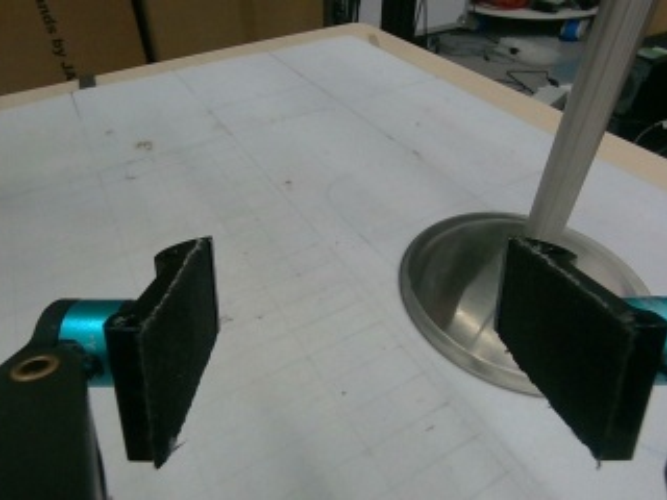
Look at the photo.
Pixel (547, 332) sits 8.8 cm from the camera.
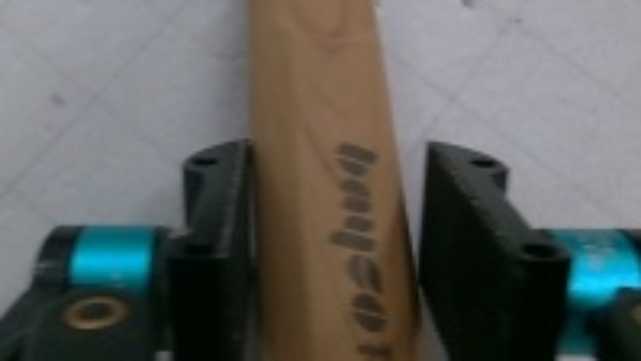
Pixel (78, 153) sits 11.3 cm from the camera.
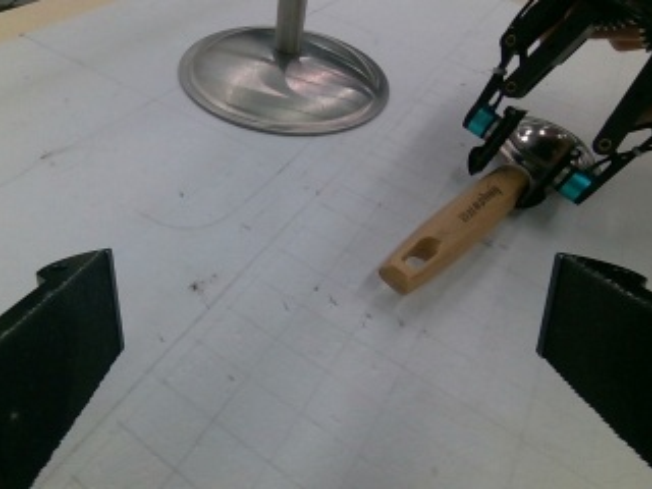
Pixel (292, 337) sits 17.9 cm from the camera.
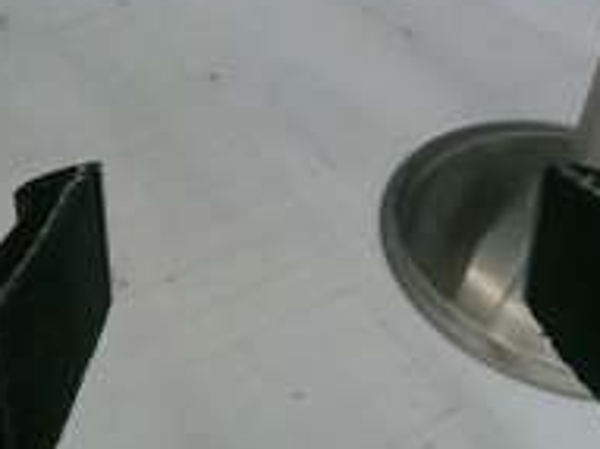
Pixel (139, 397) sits 23.0 cm from the camera.
